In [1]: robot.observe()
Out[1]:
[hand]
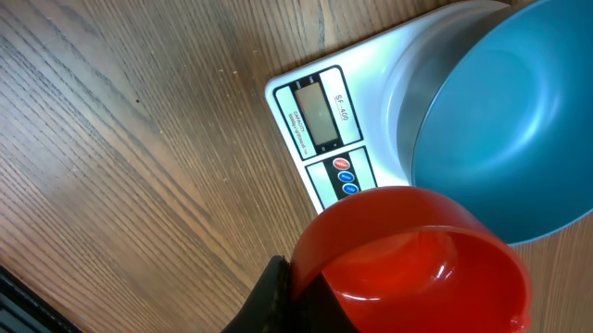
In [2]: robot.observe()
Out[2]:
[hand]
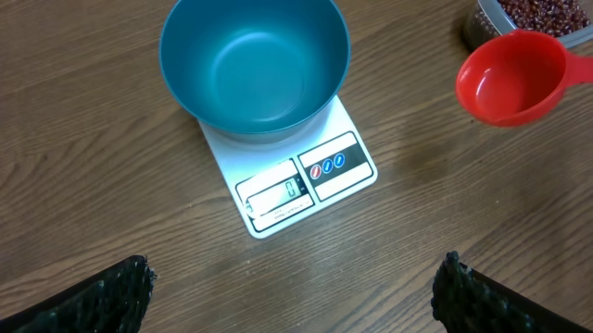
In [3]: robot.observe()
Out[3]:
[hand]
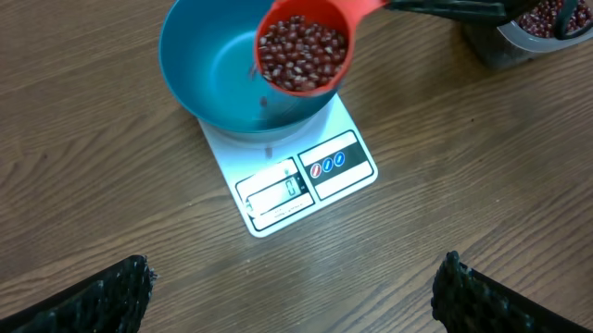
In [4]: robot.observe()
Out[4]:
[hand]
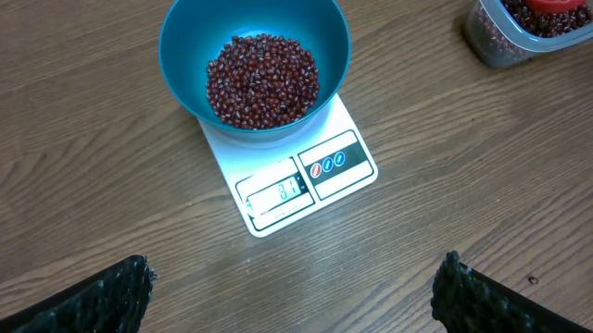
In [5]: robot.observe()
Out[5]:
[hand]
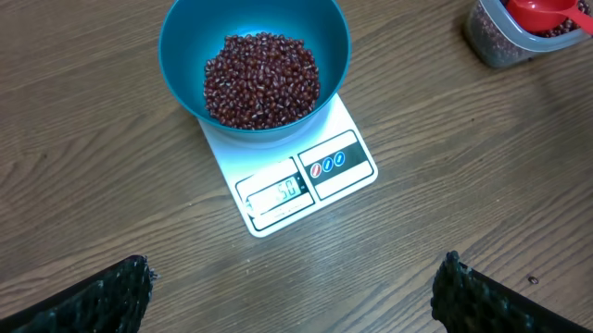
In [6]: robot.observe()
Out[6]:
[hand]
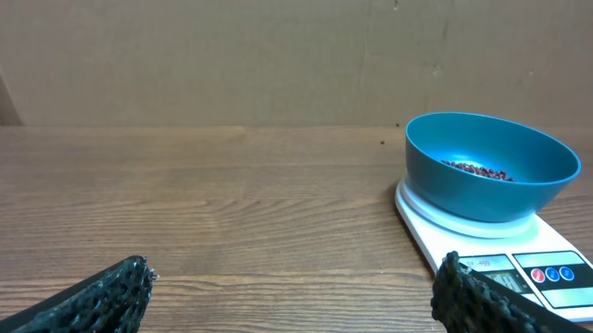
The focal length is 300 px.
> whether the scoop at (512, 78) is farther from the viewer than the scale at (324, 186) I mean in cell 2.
No.
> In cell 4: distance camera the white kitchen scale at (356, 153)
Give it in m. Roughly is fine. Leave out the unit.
0.33
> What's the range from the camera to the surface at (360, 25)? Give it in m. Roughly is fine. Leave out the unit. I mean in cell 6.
0.53
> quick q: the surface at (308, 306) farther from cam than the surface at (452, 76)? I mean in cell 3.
No.
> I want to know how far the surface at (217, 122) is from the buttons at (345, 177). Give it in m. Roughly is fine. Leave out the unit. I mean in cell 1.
0.12
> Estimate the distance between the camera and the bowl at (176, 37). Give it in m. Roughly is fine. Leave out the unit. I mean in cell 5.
0.28
